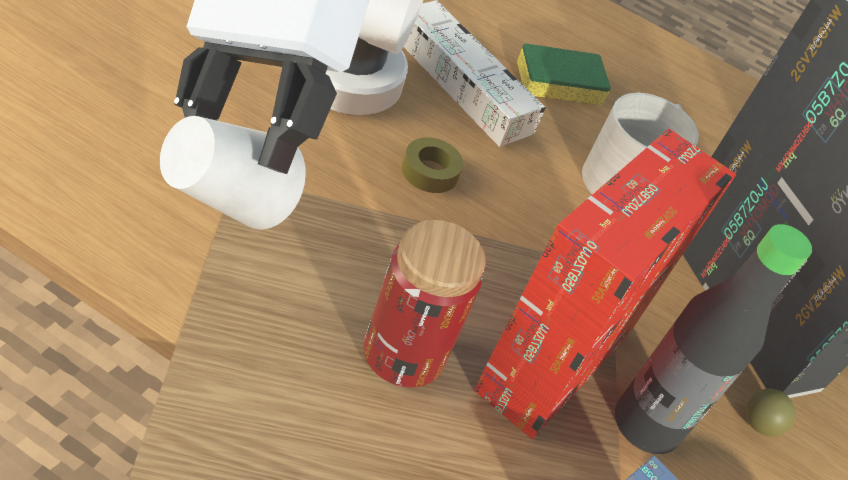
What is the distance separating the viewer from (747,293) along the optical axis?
0.66 m

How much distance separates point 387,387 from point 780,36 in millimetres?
2530

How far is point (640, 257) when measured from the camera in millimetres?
628

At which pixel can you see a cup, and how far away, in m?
(230,171), 0.648 m

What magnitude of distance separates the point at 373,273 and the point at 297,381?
0.435ft

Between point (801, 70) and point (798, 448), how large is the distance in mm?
319

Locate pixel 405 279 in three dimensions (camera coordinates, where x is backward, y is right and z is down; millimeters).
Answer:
(-684, -13, 28)

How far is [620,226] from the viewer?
2.110ft

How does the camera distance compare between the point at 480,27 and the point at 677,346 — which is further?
the point at 480,27

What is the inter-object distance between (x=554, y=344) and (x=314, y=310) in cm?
21.2

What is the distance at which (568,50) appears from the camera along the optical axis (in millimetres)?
1086

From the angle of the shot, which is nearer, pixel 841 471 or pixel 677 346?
pixel 677 346

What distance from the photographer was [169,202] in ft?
2.73

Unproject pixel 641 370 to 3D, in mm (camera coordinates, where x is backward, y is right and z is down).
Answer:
(-763, 173, 104)

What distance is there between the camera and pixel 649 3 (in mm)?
2856

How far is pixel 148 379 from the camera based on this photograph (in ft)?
5.36

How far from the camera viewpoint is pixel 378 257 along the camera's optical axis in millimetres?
848

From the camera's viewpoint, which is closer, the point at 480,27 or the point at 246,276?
the point at 246,276
